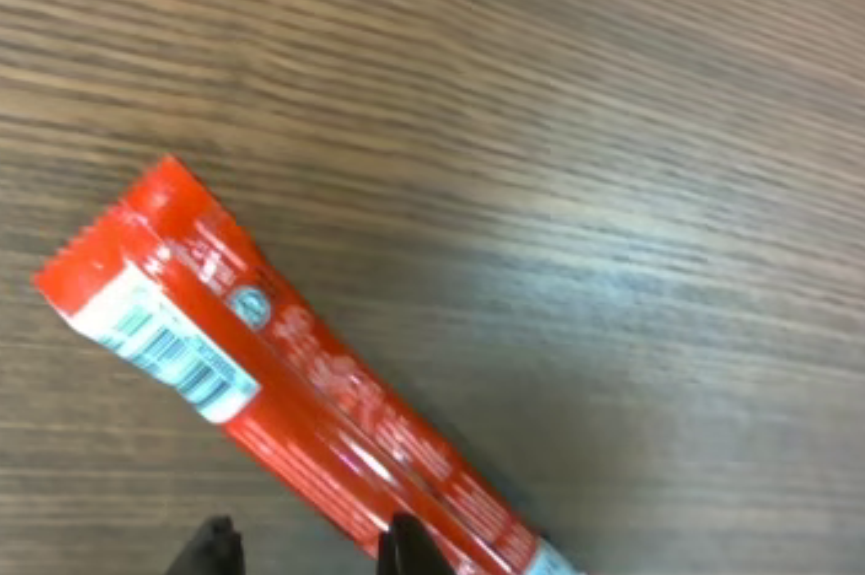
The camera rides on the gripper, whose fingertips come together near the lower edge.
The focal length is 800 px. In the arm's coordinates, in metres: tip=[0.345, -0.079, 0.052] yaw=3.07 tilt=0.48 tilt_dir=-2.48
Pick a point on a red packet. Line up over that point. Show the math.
Red packet: at (163, 286)
Where the gripper would land: (197, 415)
Offset right in the picture ≈ -0.007 m
Offset up in the picture ≈ 0.026 m
Picture right, in the arm's axes = (cos(yaw), sin(yaw)) = (cos(3.07), sin(3.07)) = (-0.997, 0.072)
Picture up, in the arm's axes = (-sin(yaw), cos(yaw)) = (-0.072, -0.997)
Move = offset right · picture right + offset up · picture up = -0.007 · (-0.997, 0.072) + 0.026 · (-0.072, -0.997) = (0.005, -0.026) m
Target = tip + move = (0.345, -0.079) + (0.005, -0.026) = (0.350, -0.105) m
Length of the move = √(0.005² + (-0.026)²) = 0.026 m
Lined up before moving (within 0.02 m)? 0.026 ≥ 0.02, so no
